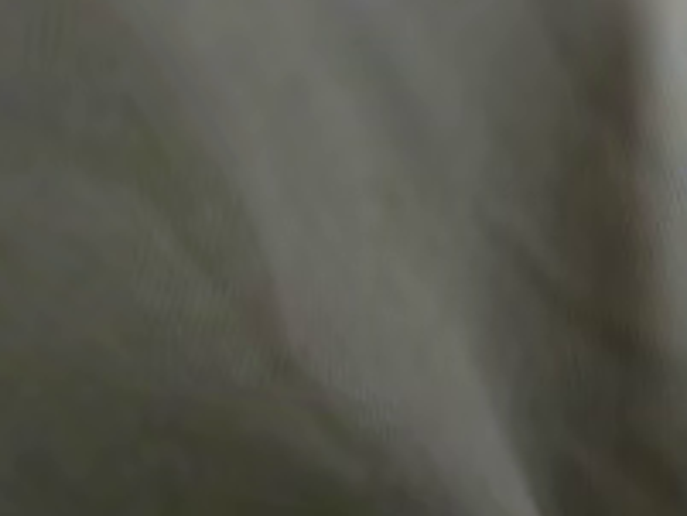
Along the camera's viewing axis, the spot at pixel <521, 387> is 4.8 in out.
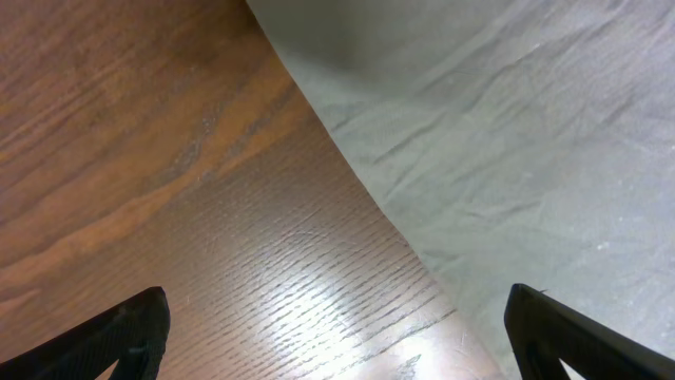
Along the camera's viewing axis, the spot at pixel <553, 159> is 7.8 in out.
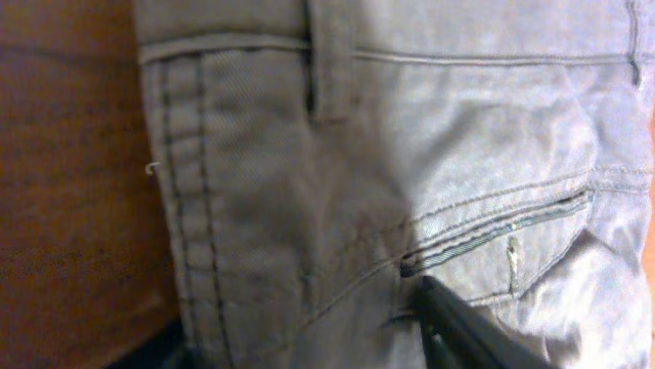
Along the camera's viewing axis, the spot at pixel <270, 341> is 2.7 in out.
